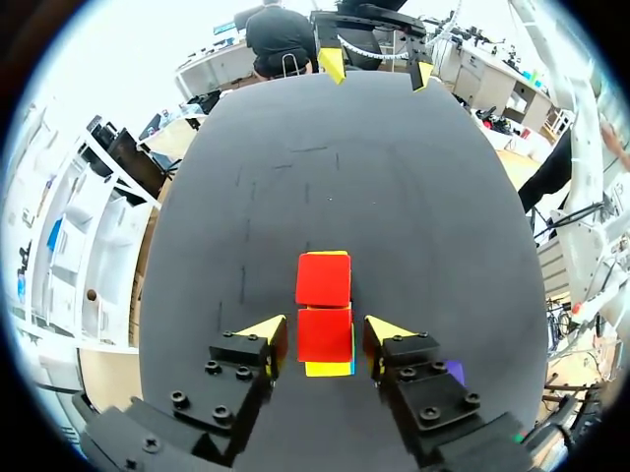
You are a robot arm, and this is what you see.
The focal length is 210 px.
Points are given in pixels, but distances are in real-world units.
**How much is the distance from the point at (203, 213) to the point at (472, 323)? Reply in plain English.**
Somewhere around 41.9 cm.

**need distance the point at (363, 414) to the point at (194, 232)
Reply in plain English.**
34.3 cm or so.

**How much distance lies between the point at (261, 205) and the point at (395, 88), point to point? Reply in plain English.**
Roughly 44.7 cm.

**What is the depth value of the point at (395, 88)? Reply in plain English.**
I'd say 40.0 cm.

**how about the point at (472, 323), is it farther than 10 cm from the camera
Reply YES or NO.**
YES.

